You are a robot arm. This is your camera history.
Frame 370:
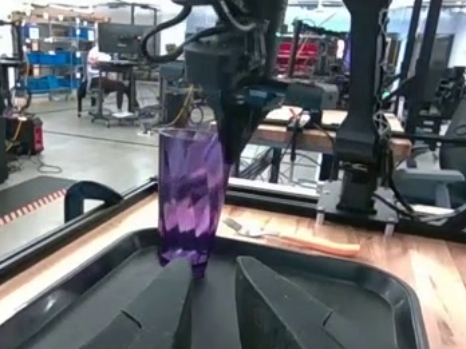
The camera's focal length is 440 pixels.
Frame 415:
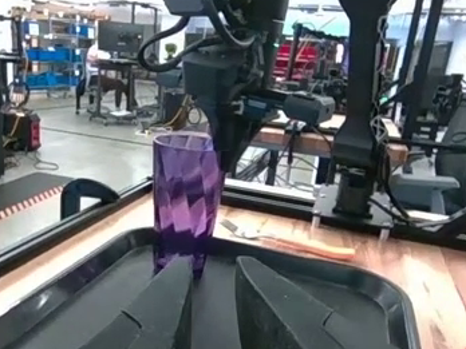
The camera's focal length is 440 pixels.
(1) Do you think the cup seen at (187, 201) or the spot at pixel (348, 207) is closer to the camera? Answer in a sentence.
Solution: When the cup seen at (187, 201) and the spot at pixel (348, 207) are compared by distance to the camera, the closer is the cup seen at (187, 201).
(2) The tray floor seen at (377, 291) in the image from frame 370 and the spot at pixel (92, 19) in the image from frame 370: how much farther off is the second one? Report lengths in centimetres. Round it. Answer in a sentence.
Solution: How much farther the spot at pixel (92, 19) in the image from frame 370 is than the tray floor seen at (377, 291) in the image from frame 370 from the camera: 511cm.
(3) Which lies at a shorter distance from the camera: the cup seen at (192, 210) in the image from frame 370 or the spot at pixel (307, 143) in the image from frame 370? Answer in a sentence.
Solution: In the depth comparison of the cup seen at (192, 210) in the image from frame 370 and the spot at pixel (307, 143) in the image from frame 370, the closer one is the cup seen at (192, 210) in the image from frame 370.
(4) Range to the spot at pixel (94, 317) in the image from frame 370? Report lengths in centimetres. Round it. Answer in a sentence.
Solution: The range from the camera to the spot at pixel (94, 317) in the image from frame 370 is 42cm.
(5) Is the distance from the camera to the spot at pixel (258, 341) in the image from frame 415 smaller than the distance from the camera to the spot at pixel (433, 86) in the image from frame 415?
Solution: yes
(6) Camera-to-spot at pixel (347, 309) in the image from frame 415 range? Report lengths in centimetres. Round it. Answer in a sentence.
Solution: Measured from the camera, the spot at pixel (347, 309) in the image from frame 415 is 49cm away.
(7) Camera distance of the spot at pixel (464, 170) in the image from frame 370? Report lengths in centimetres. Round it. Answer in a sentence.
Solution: The distance from the camera to the spot at pixel (464, 170) in the image from frame 370 is 191cm.
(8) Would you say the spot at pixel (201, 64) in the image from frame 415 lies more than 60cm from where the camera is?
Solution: no
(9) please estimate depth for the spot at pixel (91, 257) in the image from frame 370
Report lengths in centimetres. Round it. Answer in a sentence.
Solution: Along the camera's viewing axis, the spot at pixel (91, 257) in the image from frame 370 is 51cm out.
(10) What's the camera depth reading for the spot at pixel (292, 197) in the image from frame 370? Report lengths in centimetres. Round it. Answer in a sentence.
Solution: The depth of the spot at pixel (292, 197) in the image from frame 370 is 83cm.
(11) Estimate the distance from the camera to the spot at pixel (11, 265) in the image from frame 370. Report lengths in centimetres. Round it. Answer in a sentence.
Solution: The spot at pixel (11, 265) in the image from frame 370 appears at a camera distance of 47cm.
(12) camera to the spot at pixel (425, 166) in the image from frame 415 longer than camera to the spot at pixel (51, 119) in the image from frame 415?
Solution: no
